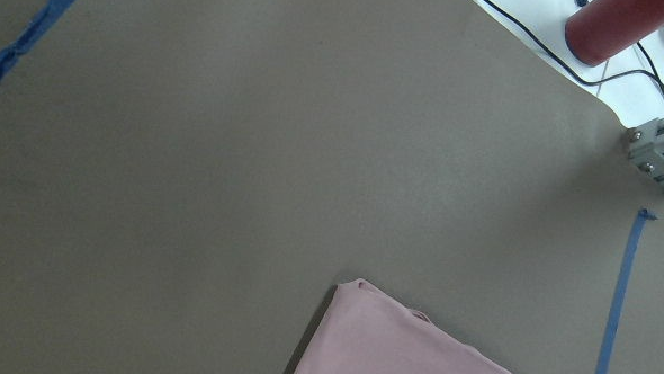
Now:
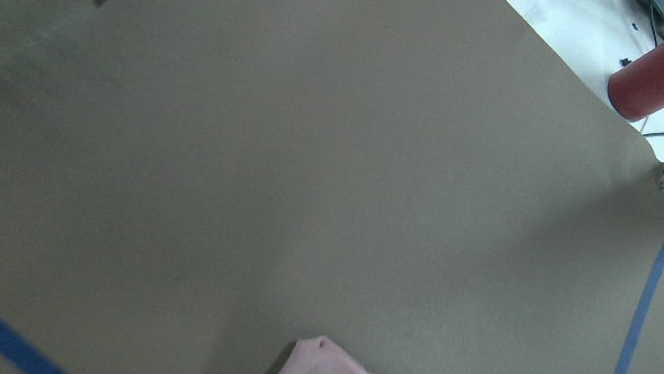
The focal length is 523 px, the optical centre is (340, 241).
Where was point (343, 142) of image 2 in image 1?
[293, 189]
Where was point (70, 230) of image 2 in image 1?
[13, 365]
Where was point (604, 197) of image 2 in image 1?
[573, 181]
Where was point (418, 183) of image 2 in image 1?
[379, 215]
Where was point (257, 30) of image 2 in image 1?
[178, 82]
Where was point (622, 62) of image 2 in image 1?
[578, 2]
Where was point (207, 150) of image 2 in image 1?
[147, 236]
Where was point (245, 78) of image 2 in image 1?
[175, 141]
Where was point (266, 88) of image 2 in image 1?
[199, 148]
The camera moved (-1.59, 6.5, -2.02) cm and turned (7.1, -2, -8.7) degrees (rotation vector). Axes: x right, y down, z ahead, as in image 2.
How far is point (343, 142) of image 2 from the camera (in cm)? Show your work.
Same point in image 1: (293, 189)
Lens distortion: small
Without the rotation = (293, 189) rotated by (-7.1, 2, 8.7) degrees = (315, 249)
Parallax in y = 249 − 142 = 107 px
Pixels from centre = 249 − 241 = 8 px
Depth = (focal length × move down − pixels from centre × move ahead) ÷ parallax = (523 × 6.5 − 8 × (-2.02)) ÷ 107 = (3399.5 − (-16.16)) ÷ 107 = 3415.66 ÷ 107 = 31.9 cm
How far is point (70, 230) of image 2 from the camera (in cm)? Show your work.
Same point in image 1: (13, 365)
Lens distortion: small
Without the rotation = (13, 365) rotated by (-7.1, 2, 8.7) degrees = (8, 381)
Parallax in y = 381 − 230 = 151 px
Pixels from centre = 381 − 241 = 140 px
Depth = (focal length × move down − pixels from centre × move ahead) ÷ parallax = (523 × 6.5 − 140 × (-2.02)) ÷ 151 = (3399.5 − (-282.8)) ÷ 151 = 3682.3 ÷ 151 = 24.4 cm
